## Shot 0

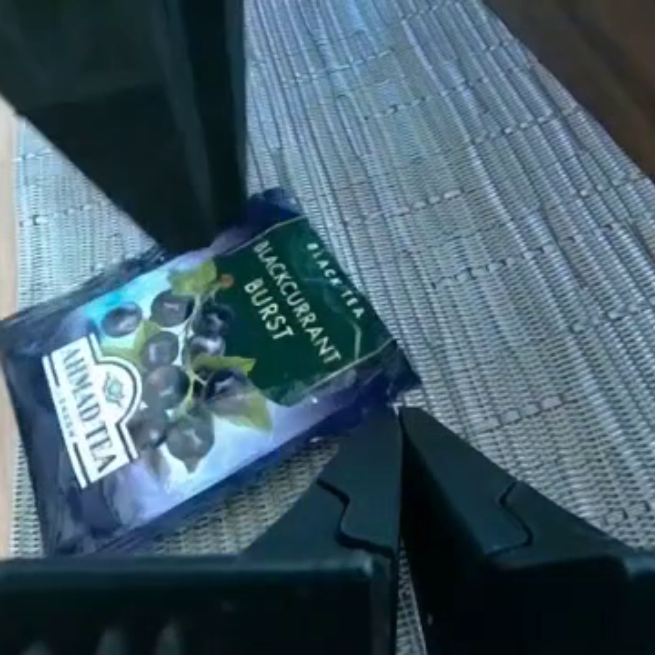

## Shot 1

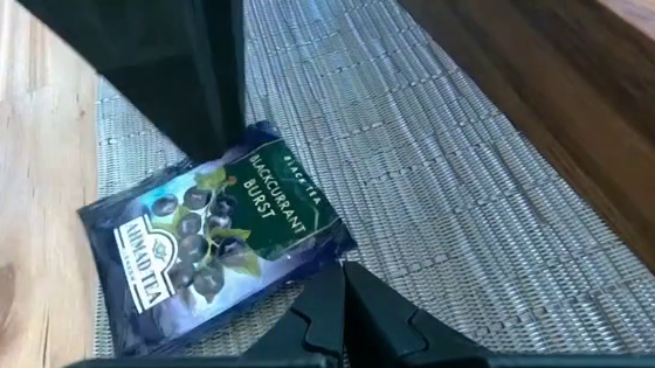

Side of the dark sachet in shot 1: left.
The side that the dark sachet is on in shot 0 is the left.
